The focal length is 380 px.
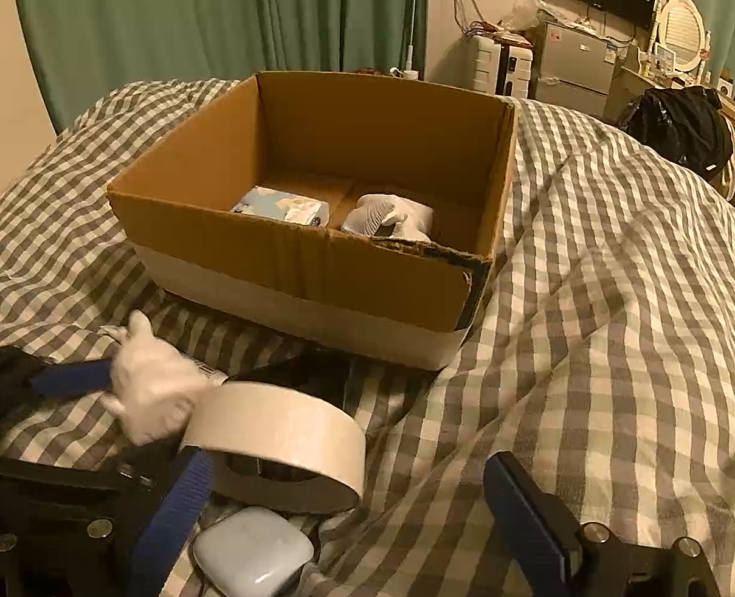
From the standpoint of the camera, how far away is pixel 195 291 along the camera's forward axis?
0.226 metres

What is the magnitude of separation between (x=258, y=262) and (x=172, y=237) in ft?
0.189

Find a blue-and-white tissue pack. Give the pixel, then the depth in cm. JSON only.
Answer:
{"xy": [282, 206], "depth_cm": 28.5}

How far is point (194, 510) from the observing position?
81 millimetres

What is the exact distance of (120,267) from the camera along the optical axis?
25.6 cm

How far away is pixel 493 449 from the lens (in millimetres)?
125

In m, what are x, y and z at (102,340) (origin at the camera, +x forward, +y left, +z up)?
(0.203, 0.175, -0.022)

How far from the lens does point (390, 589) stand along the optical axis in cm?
8.9

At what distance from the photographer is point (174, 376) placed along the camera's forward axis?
16.4 centimetres

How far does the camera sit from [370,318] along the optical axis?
0.185 meters

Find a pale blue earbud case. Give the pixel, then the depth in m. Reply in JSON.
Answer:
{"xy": [252, 555], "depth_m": 0.126}

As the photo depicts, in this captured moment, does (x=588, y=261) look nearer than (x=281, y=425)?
No

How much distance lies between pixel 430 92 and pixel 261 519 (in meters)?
0.302

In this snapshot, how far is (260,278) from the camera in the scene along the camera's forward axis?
187 millimetres

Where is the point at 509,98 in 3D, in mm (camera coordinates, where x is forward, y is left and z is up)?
(453, -202, 291)

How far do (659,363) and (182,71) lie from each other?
157.6 cm

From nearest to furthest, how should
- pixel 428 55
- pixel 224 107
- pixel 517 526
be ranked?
1. pixel 517 526
2. pixel 224 107
3. pixel 428 55

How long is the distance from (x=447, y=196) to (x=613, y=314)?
19.5 cm

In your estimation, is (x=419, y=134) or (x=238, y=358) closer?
(x=238, y=358)

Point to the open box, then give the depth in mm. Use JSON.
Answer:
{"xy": [289, 282], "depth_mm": 182}
